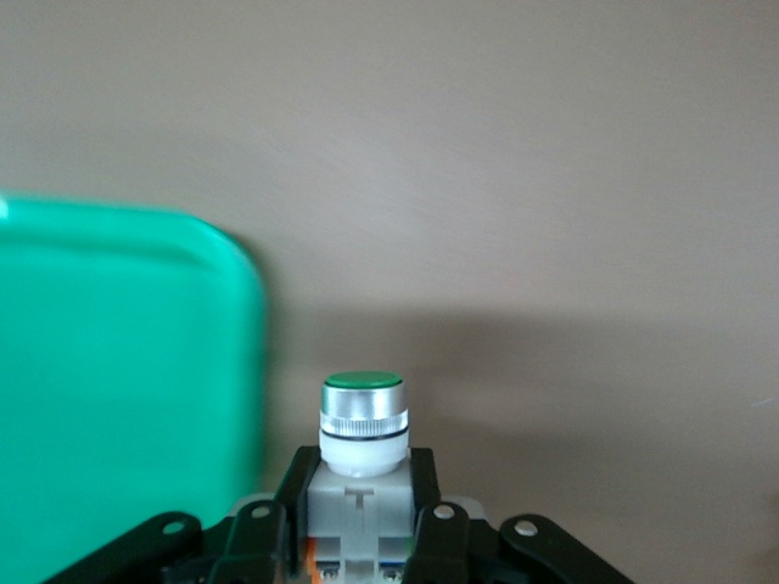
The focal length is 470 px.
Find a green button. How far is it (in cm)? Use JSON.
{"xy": [349, 380], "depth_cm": 14.6}
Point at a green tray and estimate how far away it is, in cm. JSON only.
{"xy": [134, 307], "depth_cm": 22.7}
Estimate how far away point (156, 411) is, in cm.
23.2
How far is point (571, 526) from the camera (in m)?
0.23
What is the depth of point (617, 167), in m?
0.21
